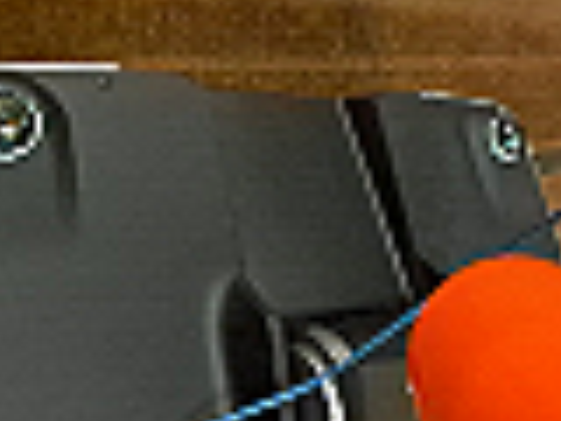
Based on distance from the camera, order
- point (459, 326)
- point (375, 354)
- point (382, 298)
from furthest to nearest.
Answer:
point (382, 298)
point (375, 354)
point (459, 326)

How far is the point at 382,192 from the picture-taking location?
66.7cm

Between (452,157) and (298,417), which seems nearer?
(298,417)

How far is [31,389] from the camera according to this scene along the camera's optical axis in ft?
1.450

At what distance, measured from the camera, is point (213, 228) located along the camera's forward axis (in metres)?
0.529

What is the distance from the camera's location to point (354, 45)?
0.847m

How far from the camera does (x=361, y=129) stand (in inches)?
27.46

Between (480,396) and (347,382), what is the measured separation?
30.1cm

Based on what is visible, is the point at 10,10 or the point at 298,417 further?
the point at 10,10

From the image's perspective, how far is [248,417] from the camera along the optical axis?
18.55 inches

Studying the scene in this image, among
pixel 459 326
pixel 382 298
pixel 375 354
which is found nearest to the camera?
pixel 459 326

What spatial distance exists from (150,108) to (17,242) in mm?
154

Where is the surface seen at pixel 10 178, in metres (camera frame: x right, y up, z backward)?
(-0.195, 0.023, -0.482)

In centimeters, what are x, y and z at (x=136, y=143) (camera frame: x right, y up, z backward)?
(-11.6, 5.5, -53.0)

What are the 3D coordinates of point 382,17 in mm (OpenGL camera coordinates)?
(140, 264, -855)

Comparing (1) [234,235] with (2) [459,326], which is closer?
(2) [459,326]

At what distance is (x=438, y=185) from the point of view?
0.678 meters

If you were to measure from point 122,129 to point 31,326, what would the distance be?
16.9 centimetres

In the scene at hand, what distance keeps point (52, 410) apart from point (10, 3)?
17.15 inches

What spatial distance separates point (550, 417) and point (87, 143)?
1.491ft

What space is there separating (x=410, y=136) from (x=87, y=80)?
336mm

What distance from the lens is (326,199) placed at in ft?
2.124

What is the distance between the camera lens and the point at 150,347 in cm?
47.8
